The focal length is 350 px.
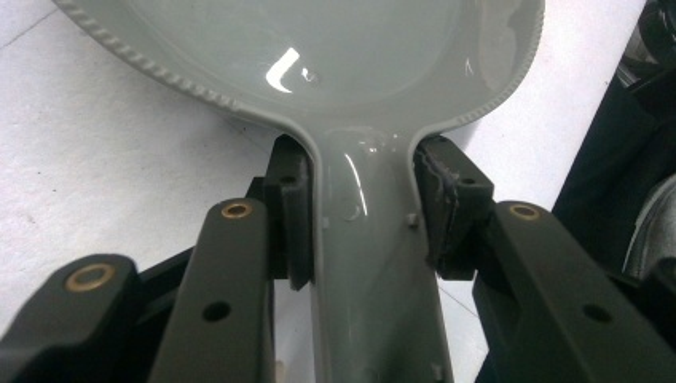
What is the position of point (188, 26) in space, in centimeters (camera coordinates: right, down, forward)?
(-4.7, -5.3, 10.9)

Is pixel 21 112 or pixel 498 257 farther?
pixel 21 112

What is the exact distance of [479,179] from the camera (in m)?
0.082

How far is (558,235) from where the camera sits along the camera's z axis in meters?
0.071

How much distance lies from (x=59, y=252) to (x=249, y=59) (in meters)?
0.084

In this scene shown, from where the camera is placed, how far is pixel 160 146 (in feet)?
0.384

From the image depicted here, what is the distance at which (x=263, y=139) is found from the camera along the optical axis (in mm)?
128

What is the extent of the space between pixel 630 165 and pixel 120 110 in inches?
14.83

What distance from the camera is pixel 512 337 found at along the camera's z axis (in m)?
0.067

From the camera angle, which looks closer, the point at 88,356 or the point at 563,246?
the point at 88,356

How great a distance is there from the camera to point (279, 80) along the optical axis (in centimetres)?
12.2

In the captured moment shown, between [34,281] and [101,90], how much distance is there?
0.206 feet

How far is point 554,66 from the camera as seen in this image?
0.178 m

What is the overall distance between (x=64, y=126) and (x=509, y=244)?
0.133m

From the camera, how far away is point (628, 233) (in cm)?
26.4

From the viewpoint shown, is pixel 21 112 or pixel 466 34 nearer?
pixel 21 112

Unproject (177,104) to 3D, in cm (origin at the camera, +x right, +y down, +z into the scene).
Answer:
(-5.7, -3.1, 12.2)

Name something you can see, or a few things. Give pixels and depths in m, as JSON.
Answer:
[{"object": "narrow grey handle", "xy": [375, 304], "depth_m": 0.083}]
